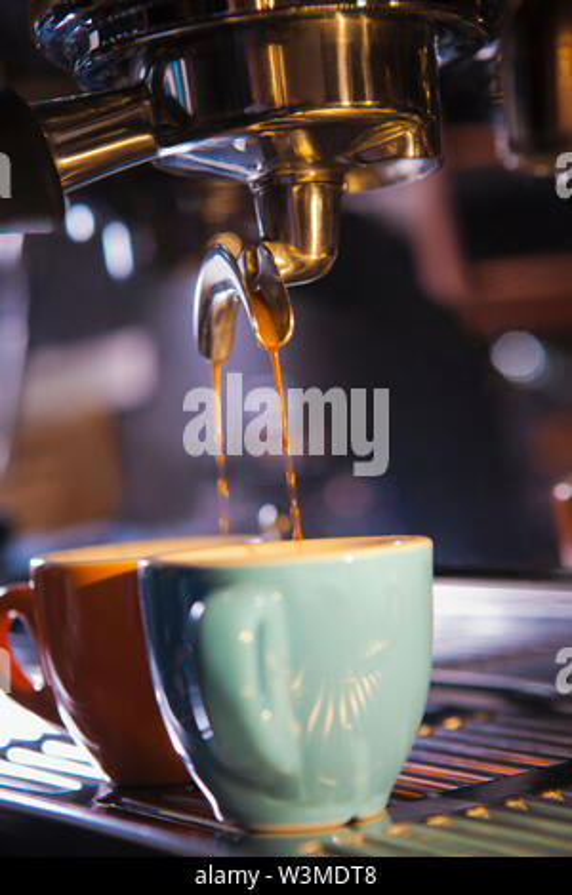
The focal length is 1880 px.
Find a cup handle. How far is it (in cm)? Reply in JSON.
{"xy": [246, 682], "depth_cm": 38.3}
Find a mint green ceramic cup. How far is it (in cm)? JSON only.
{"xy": [292, 671], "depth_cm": 38.3}
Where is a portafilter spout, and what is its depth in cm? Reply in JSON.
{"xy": [237, 290], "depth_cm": 43.1}
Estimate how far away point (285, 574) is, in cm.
38.1
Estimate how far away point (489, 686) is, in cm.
49.6
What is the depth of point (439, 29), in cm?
43.7
